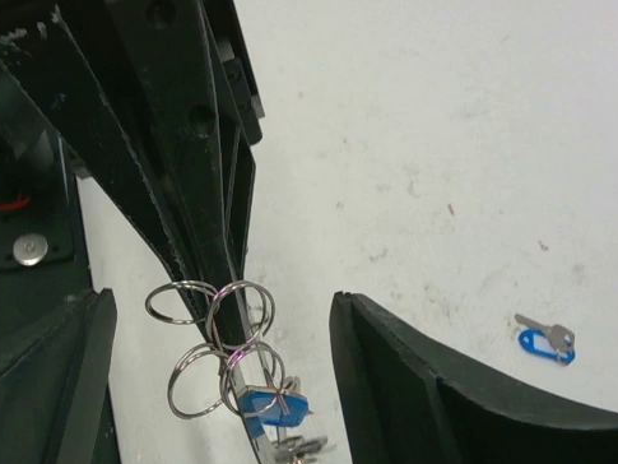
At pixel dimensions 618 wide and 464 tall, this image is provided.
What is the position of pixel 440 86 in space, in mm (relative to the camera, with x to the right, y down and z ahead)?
(142, -161, 636)

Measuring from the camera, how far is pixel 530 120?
25.00 inches

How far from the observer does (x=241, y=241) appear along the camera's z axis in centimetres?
20.3

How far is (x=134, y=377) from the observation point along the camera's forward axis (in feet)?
1.41

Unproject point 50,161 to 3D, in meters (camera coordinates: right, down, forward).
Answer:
(-0.231, -0.063, 0.467)

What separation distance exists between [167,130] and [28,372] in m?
0.09

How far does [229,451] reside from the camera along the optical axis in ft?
1.38

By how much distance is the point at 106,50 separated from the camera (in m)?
0.14

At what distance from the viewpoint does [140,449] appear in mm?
408

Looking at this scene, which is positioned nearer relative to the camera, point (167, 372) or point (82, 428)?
point (82, 428)

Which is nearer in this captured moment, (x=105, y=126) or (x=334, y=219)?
(x=105, y=126)

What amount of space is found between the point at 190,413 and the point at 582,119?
523 millimetres

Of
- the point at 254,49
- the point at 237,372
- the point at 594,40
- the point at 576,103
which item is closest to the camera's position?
the point at 237,372

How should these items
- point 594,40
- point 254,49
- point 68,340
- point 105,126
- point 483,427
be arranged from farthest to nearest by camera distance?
point 594,40
point 254,49
point 105,126
point 68,340
point 483,427

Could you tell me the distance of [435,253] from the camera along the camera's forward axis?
1.762 feet

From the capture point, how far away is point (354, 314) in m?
0.13

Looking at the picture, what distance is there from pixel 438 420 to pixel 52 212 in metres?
0.46

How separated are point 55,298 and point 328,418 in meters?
0.25

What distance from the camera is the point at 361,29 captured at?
0.66 meters

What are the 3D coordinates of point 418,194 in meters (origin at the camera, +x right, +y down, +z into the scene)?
(0.105, -0.037, 0.564)

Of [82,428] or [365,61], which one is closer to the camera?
[82,428]

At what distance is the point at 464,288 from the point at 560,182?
0.564ft

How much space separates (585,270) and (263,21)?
0.42 m
